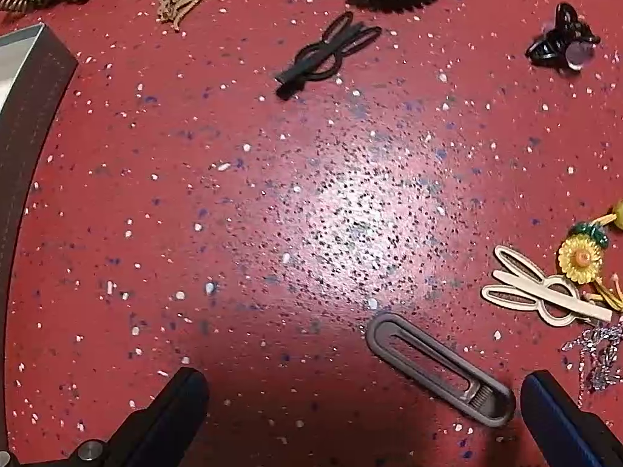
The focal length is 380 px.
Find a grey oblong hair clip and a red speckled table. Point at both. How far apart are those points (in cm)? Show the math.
Grey oblong hair clip: at (437, 376), depth ≈ 12.4 cm
Red speckled table: at (358, 212), depth ≈ 13.2 cm
Gap across the image ≈ 6.3 cm
Depth gap = 13.2 - 12.4 = 0.8 cm
Total distance = √(gap across the image² + depth gap²) = √(6.3² + 0.8²) = 6.4 cm
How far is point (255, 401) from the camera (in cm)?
12.1
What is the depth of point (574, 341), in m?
0.130
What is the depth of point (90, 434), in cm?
11.3
